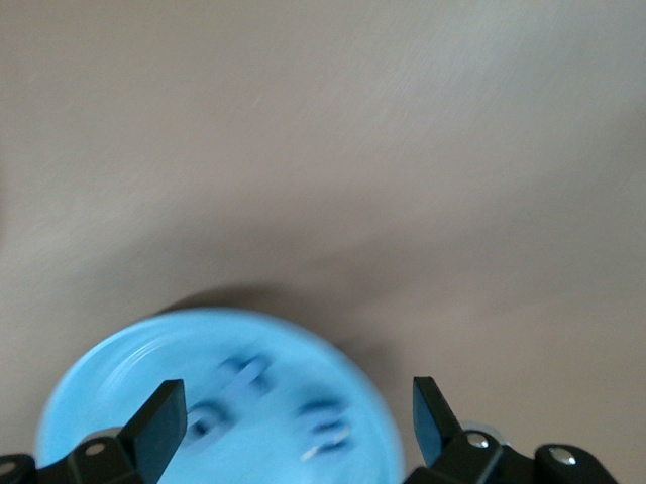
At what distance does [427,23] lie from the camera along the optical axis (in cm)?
18.8

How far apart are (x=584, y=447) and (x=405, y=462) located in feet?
0.356

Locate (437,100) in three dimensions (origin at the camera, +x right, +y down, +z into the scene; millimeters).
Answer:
(56, -72, 195)

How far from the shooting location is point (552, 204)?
0.672 feet

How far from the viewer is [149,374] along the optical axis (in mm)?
218

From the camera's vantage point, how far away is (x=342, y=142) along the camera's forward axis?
201 millimetres

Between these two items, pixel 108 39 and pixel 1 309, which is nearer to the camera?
pixel 108 39

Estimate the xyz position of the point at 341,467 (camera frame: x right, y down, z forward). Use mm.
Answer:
(10, 132, 229)

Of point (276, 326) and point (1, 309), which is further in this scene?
point (1, 309)

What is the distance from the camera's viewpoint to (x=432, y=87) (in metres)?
0.194

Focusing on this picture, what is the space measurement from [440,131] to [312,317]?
121 millimetres

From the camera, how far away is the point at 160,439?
0.414ft

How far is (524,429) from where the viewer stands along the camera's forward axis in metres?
0.233

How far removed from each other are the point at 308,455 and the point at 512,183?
0.192 m

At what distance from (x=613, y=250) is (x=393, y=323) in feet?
0.410

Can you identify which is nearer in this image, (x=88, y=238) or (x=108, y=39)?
(x=108, y=39)

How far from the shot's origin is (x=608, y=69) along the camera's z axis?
0.190 m
